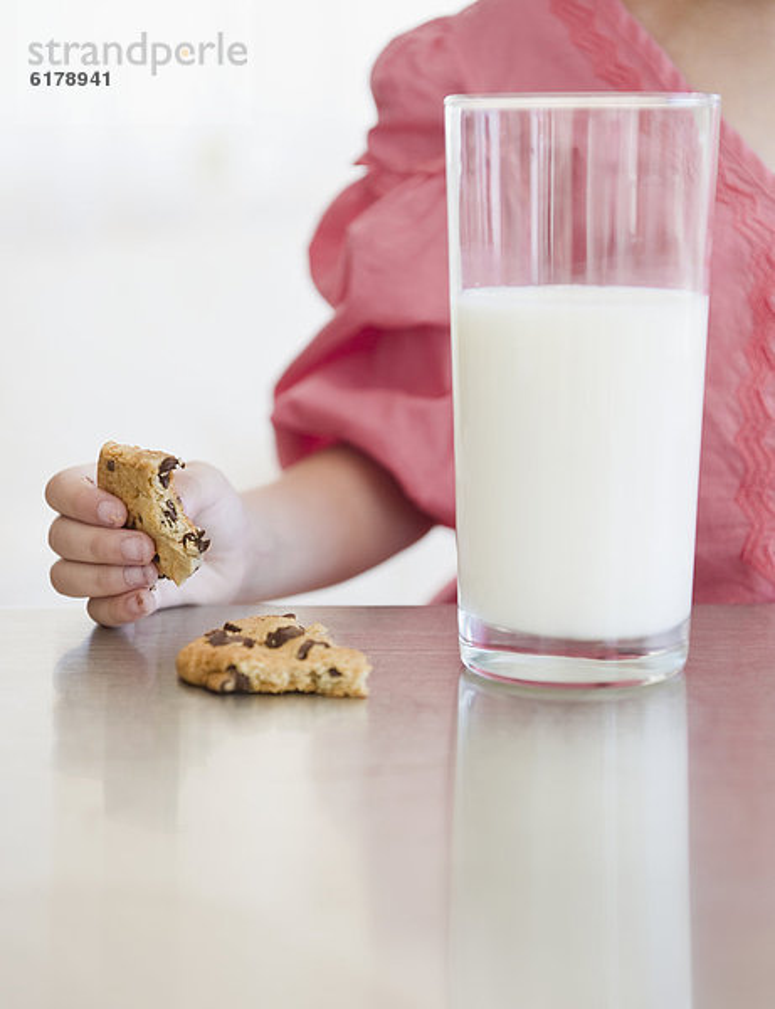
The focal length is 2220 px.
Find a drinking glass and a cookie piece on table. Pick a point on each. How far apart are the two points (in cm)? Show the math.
Drinking glass: pixel (577, 375), depth ≈ 53.1 cm
Cookie piece on table: pixel (273, 660), depth ≈ 56.4 cm
Gap across the image ≈ 10.2 cm
Depth gap = 56.4 − 53.1 = 3.3 cm
Straight-line distance = √(gap across the image² + depth gap²) = √(10.2² + 3.3²) = 10.7 cm
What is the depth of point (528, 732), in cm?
52.7
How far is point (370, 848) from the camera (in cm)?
46.2
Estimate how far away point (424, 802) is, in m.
0.487
